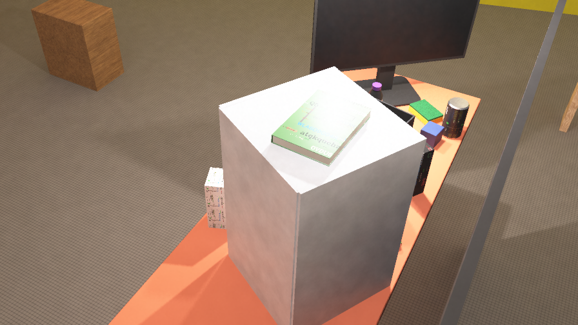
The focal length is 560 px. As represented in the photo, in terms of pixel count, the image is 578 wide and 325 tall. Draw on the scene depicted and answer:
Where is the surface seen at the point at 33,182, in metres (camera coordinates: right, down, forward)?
(-1.215, 0.097, 2.669)

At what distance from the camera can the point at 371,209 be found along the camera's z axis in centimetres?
110.5

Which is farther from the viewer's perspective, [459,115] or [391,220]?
[459,115]

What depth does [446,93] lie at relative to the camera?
2002mm

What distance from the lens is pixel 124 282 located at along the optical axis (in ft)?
7.410

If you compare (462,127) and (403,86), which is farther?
(403,86)

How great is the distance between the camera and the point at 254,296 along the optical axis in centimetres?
133.7

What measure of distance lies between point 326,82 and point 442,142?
731 millimetres

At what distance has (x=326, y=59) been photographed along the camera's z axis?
182.6cm

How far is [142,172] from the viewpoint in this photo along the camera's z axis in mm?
2745

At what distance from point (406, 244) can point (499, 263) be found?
3.647ft

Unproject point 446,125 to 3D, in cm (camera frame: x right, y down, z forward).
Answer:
(49.9, -11.8, 178.7)

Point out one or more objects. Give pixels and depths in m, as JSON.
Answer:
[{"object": "can", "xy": [455, 117], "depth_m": 1.749}, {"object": "book", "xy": [322, 127], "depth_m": 1.050}, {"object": "monitor", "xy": [389, 38], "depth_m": 1.833}, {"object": "sponge", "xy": [425, 111], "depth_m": 1.867}]

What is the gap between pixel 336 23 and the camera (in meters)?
1.748

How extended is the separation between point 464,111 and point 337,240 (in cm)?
83.6

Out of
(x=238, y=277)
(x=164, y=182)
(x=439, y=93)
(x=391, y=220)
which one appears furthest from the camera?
(x=164, y=182)

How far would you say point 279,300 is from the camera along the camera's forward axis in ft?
3.976

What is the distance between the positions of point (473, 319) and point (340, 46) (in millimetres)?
1187
